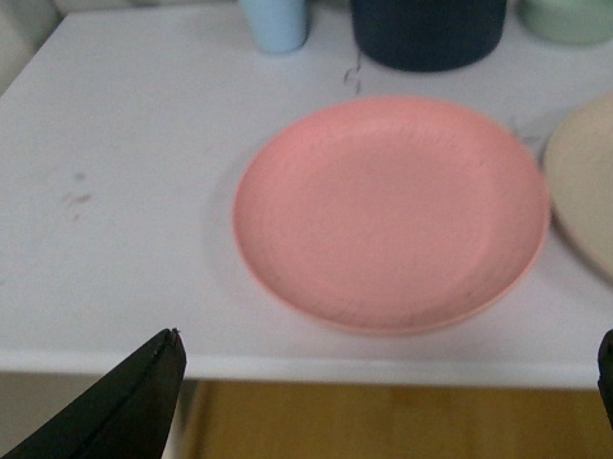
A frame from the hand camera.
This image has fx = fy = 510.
Estimate how far from the lens the table seen at <80, 245> is. Report lengths in mm. Format: JSON -> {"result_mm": 430}
The table seen at <80, 245> to pixel <390, 232>, how far (mm)? Format: JSON -> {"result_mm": 255}
Next: pixel <163, 156> or pixel <357, 319>, which is closer to the camera? Format: JSON -> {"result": "pixel <357, 319>"}
hey which is further back, pixel <143, 274> or pixel <274, 371>
Format: JSON -> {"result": "pixel <143, 274>"}
How far back from the lens is pixel <390, 232> (mm)? Format: JSON -> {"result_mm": 391}
